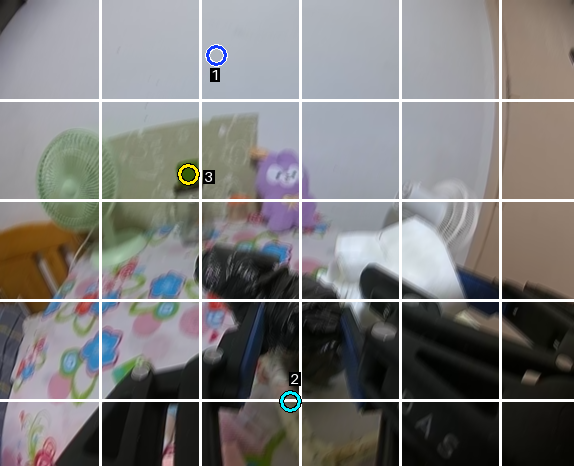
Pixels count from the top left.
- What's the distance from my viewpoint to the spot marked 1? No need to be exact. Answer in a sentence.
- It's about 495 mm away.
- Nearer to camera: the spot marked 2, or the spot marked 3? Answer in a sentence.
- That would be the spot marked 2.
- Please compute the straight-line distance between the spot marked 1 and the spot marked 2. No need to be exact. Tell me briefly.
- Around 702 mm, point to point.
